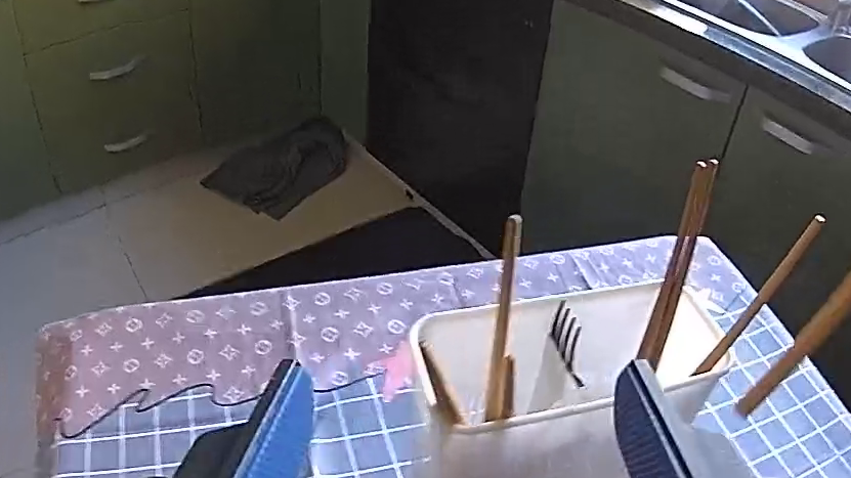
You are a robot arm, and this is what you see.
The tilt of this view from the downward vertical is 51°.
